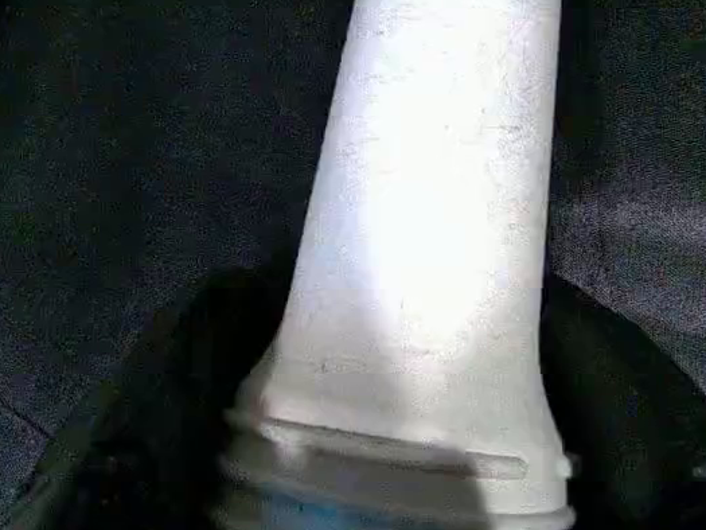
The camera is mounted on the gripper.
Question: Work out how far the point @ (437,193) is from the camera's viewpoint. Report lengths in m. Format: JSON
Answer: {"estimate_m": 0.079}

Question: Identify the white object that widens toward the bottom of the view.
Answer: It is a smooth, tapered piece that looks like plastic, with a ridged, flared end, but its exact identity is unclear.

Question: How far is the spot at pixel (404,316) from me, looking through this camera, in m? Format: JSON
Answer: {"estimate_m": 0.073}

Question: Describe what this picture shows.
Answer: A long, pale, tapered object with a flared, ridged end is brightly lit against a dark, fabric-like background, with black shapes on either side of its lower end.

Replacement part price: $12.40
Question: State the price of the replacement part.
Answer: $12.40

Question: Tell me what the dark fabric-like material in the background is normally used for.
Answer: Covering surfaces or making clothing

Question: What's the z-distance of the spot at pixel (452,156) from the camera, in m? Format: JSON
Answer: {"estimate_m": 0.081}

